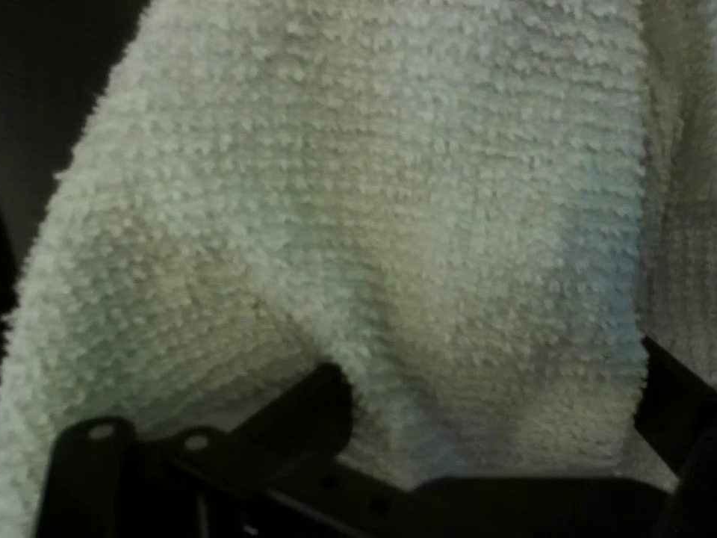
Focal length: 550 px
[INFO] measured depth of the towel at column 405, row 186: 11.3 centimeters
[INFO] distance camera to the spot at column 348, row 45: 10.7 centimeters
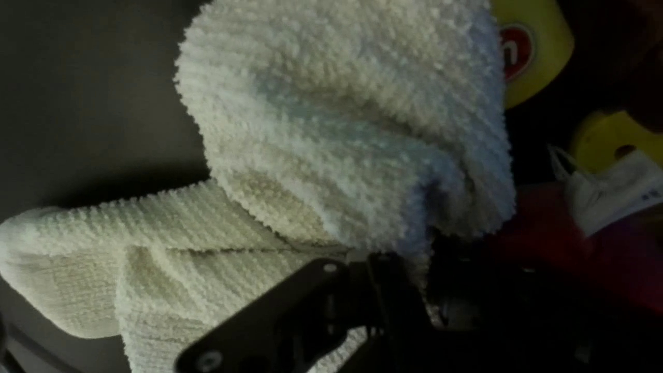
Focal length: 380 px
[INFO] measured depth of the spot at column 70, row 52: 16.7 centimeters
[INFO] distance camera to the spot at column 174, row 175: 19.2 centimeters
